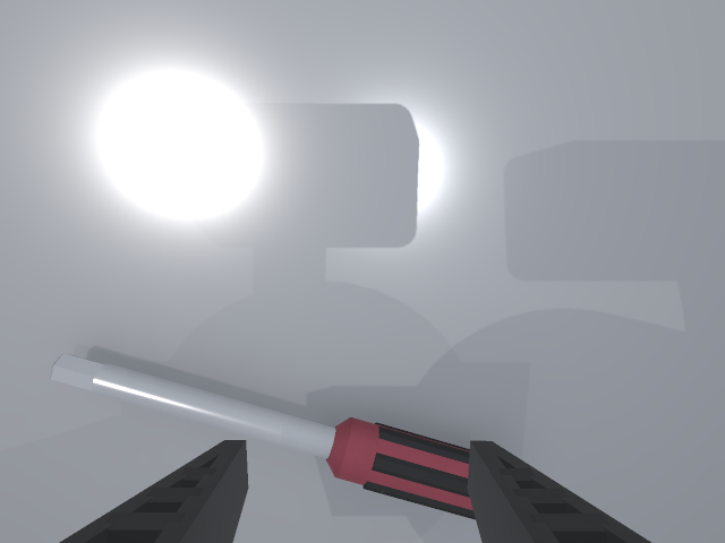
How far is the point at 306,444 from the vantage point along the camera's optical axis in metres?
0.105

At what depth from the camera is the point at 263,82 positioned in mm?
99

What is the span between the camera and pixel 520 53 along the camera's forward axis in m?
0.098

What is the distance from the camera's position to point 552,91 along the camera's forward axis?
100 mm

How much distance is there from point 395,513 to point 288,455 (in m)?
0.034

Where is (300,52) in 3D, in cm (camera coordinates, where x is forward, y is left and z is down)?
(9.8, 1.4, -4.9)

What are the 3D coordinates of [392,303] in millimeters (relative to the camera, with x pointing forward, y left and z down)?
(110, -7, 8)

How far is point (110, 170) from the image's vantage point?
103 millimetres

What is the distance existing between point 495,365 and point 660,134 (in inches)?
2.64

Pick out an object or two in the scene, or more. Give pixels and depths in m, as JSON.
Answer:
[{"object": "screwdriver", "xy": [342, 445], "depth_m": 0.104}]

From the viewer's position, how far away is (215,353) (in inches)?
4.43

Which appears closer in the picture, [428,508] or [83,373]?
[83,373]

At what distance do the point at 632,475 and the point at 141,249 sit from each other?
142mm

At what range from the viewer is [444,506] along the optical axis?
10.5 cm

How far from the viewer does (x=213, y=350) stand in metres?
0.112

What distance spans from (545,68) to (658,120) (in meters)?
0.029
